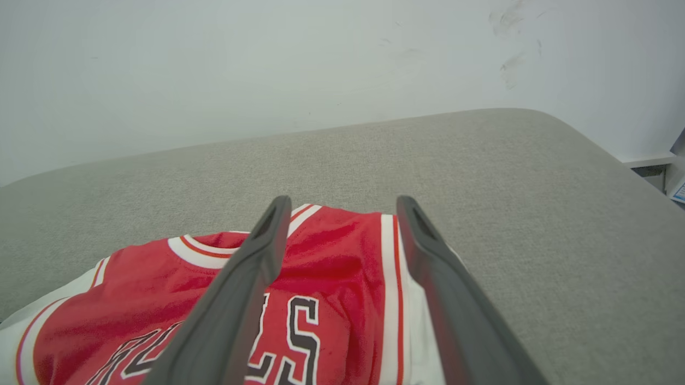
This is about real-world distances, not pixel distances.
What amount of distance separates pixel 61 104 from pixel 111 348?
0.717m

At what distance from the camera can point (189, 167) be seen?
40.5cm

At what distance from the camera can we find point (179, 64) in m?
0.539

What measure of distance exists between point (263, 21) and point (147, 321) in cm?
51.7

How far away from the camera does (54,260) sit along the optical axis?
0.934 feet

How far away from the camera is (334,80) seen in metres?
0.561

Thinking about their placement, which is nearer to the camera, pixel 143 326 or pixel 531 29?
pixel 143 326

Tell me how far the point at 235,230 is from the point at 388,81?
0.447m

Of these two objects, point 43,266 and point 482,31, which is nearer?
point 43,266

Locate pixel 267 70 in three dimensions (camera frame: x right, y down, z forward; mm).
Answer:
(-156, -255, 549)

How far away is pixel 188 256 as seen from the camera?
0.231 metres

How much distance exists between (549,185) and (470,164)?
0.276 ft

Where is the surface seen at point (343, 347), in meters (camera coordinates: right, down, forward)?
(0.000, 0.094, 0.162)

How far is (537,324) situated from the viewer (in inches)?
7.31

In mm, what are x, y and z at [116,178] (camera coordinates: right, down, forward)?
(-361, -22, 413)

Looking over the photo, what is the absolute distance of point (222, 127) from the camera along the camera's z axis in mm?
629

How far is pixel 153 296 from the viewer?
0.669ft

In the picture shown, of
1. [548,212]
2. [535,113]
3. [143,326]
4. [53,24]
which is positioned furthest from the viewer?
[53,24]

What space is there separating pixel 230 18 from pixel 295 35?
4.93 inches

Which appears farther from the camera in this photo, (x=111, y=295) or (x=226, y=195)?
(x=226, y=195)

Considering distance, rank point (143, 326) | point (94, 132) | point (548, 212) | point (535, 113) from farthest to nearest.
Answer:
point (94, 132)
point (535, 113)
point (548, 212)
point (143, 326)

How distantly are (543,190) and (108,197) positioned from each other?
0.551 metres

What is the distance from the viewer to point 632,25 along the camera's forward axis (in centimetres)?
48.7
